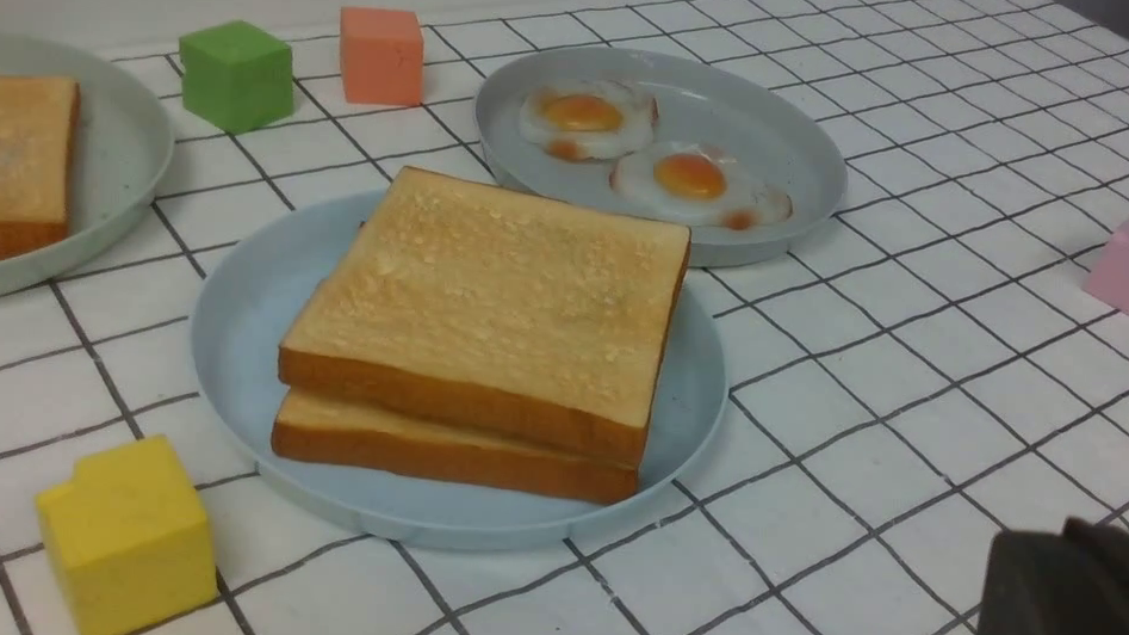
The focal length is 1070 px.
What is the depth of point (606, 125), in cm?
57.3
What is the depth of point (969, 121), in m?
0.704
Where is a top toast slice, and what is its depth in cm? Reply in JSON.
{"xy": [483, 322], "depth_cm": 36.1}
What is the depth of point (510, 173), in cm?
50.4
